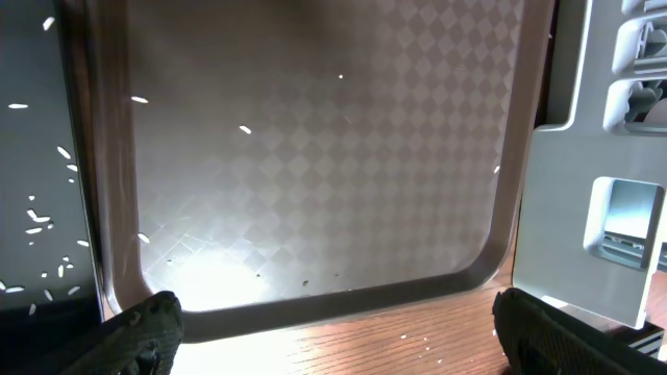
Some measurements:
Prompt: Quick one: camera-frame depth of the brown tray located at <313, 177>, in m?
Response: Roughly 0.221 metres from the viewpoint.

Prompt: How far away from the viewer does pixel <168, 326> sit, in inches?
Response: Roughly 3.6 inches from the viewpoint.

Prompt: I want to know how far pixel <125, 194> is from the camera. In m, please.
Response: 0.175 metres or so.

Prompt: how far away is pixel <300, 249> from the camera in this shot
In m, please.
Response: About 0.228 metres.

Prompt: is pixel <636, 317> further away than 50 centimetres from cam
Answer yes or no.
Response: No

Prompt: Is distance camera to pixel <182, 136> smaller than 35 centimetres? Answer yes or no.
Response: Yes

